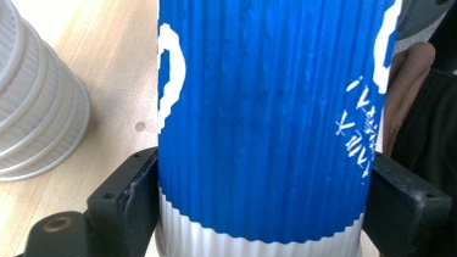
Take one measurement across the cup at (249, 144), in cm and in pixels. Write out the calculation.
Physical size ~ 5.2 cm
Edge pixels: (158, 144), (374, 146)
Size in pixels = sqrt((374 - 158)**2 + (146 - 144)**2) = 216 px
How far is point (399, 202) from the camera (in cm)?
6.3
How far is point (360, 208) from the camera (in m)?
0.066
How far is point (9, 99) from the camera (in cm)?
10.6
